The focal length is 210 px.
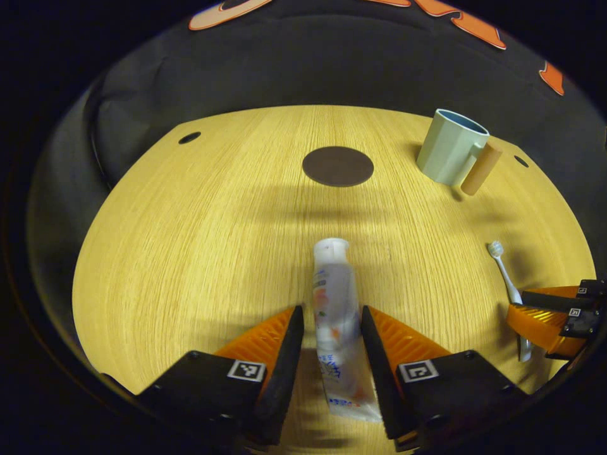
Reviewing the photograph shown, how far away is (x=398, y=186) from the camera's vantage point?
0.666 ft

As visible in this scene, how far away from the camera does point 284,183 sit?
220 millimetres

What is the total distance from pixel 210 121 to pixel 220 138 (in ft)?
0.505

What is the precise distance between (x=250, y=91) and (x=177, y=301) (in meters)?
0.497

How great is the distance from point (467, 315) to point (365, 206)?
0.151 metres

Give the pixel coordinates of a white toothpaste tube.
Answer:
(332, 284)

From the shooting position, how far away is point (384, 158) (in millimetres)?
238

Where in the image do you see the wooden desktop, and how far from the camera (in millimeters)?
[181,221], 206 millimeters

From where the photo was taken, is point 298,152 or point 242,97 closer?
point 298,152

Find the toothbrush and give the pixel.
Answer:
(504, 272)

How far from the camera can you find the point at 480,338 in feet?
0.313

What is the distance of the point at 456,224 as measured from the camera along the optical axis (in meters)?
0.166

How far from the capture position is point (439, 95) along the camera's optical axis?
297 millimetres

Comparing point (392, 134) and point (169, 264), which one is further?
point (392, 134)

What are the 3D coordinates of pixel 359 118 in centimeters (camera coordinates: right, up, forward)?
(10.0, 24.3, 33.1)

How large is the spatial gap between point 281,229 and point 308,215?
30mm

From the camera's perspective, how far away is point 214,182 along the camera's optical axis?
0.241 meters

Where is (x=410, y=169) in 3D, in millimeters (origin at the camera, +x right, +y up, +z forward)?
(133, 87, 223)

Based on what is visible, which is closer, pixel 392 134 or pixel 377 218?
pixel 377 218

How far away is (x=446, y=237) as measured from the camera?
0.157 meters
